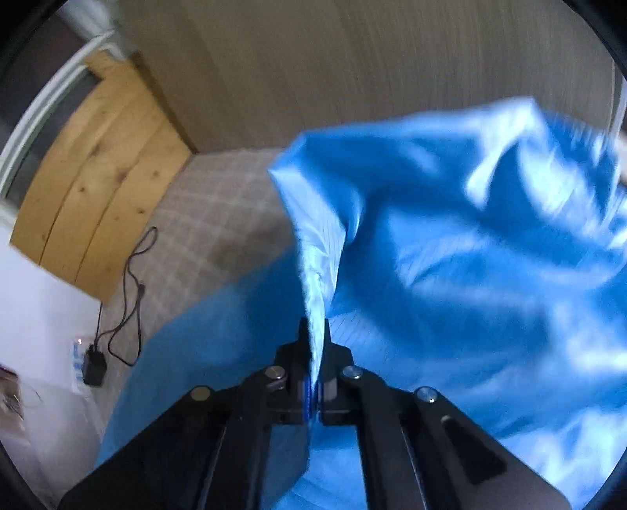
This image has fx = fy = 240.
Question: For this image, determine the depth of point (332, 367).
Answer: 8.5 centimeters

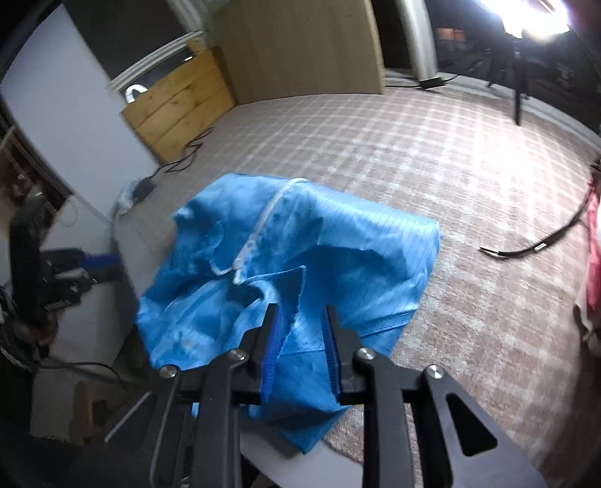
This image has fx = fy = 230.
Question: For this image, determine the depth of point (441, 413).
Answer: 4.4 centimeters

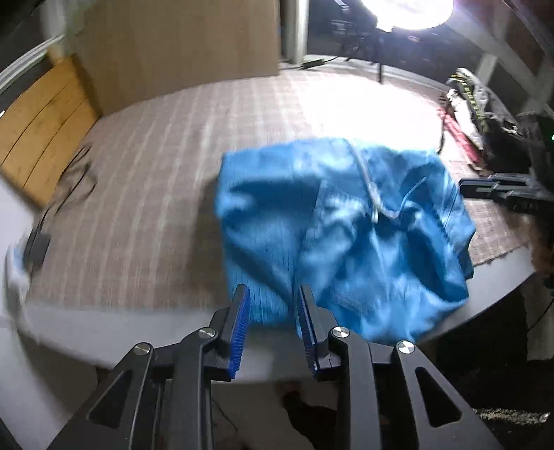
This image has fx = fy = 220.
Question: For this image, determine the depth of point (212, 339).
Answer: 7.0 centimeters

